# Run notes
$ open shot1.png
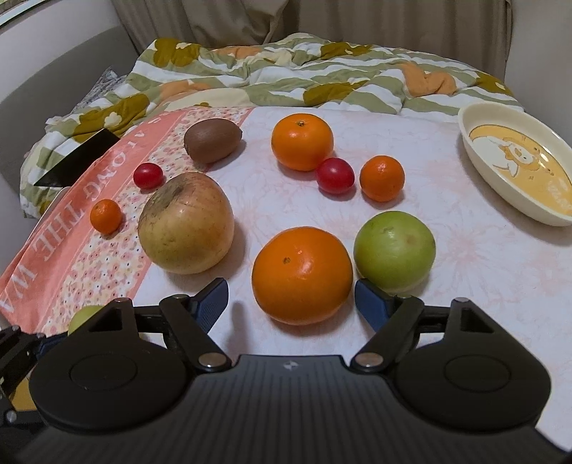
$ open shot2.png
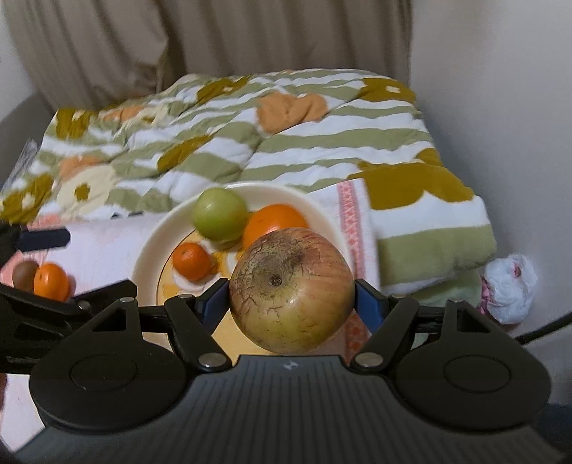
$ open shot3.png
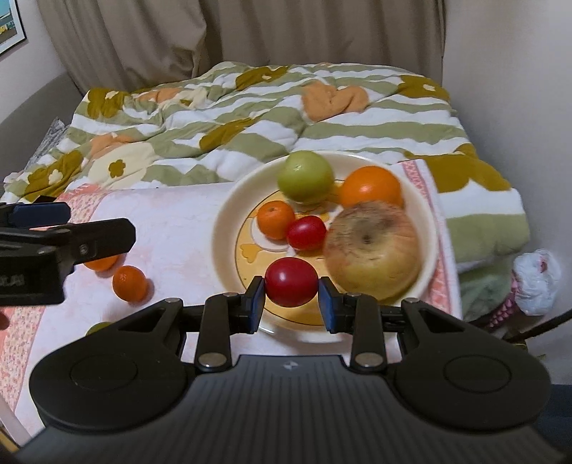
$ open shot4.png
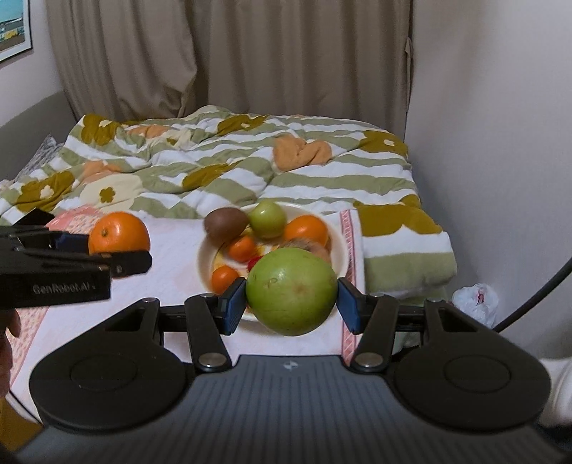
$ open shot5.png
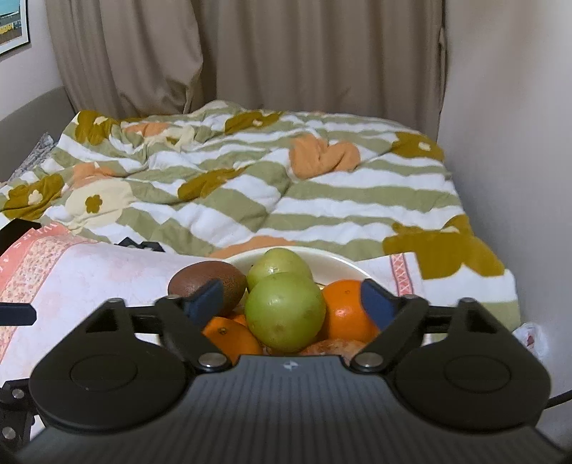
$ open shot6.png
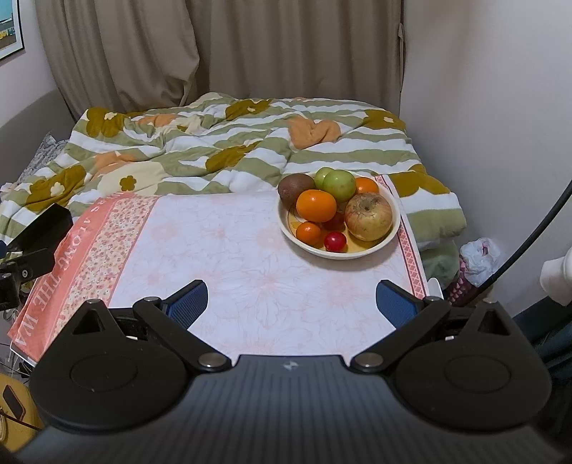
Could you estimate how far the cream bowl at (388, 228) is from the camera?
36.7 cm
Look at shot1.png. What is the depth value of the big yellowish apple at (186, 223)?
15.4 cm
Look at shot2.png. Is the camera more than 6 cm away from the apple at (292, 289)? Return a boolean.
true
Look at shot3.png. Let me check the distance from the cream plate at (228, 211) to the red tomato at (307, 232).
8.4 cm
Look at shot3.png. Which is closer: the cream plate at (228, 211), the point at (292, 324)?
the point at (292, 324)
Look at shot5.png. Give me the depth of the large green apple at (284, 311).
15.1 cm
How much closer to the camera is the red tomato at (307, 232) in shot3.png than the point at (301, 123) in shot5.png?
75.7 cm
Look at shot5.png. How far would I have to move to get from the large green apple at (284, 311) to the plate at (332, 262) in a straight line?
9.6 cm
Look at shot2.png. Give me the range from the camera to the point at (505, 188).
50.2 cm
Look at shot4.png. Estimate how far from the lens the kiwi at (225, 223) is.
34.0 cm
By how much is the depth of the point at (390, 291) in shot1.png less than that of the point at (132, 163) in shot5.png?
68.4 cm
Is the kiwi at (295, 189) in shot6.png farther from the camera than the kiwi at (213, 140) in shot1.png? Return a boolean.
true
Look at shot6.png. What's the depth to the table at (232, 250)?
40.5 cm
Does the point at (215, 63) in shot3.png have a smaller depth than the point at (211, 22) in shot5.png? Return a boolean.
false
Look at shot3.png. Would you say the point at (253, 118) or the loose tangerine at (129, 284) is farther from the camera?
the point at (253, 118)
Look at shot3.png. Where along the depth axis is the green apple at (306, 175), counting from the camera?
24.6 cm
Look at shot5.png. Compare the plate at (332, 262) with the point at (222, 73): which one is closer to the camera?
the plate at (332, 262)
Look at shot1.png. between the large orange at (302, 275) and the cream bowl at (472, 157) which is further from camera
the cream bowl
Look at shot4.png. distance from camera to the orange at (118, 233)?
17.5 cm
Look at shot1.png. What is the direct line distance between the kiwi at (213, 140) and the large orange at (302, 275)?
18.2 cm
